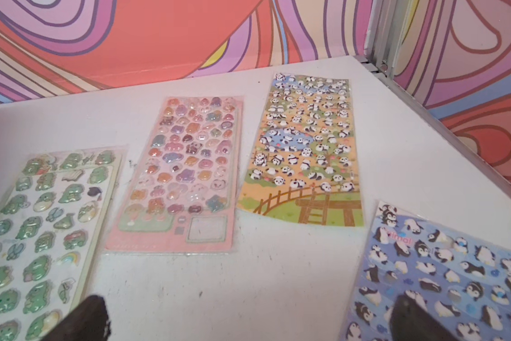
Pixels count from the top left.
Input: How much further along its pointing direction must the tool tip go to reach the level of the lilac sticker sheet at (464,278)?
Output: 7.5 cm more.
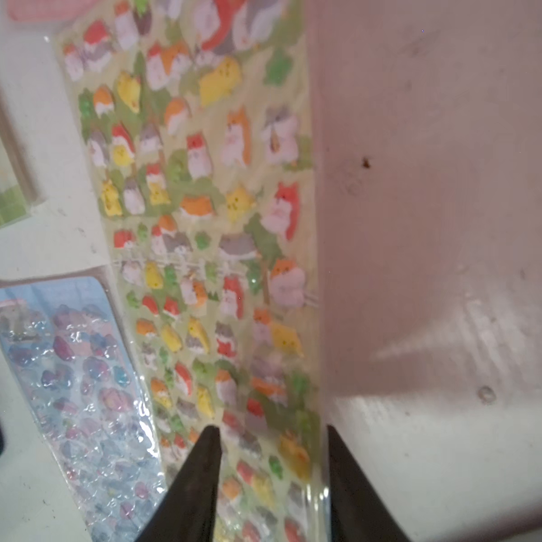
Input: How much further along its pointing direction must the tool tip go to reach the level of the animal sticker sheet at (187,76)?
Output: 4.1 cm more.
